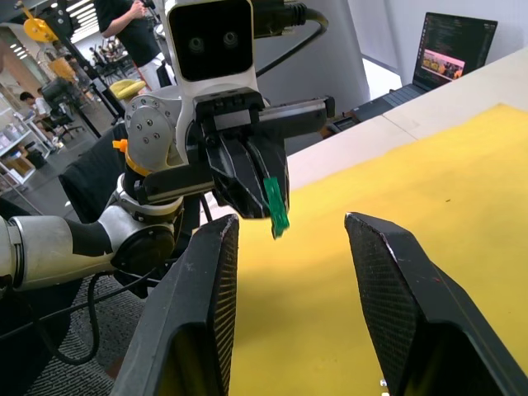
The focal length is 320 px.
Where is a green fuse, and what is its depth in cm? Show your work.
Position in the image: (277, 209)
Edges: (272, 177), (282, 234)
Apparent size = √((282 - 272)² + (234 - 177)²) = 58 px
Actual size ≈ 2.2 cm
Depth = focal length · actual size / apparent size = 320 · 2.2 / 58 = 12.1 cm
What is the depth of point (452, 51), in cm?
97.4
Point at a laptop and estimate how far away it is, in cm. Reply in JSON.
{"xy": [455, 43], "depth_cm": 95.6}
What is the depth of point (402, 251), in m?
0.070
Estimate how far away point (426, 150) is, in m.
0.463
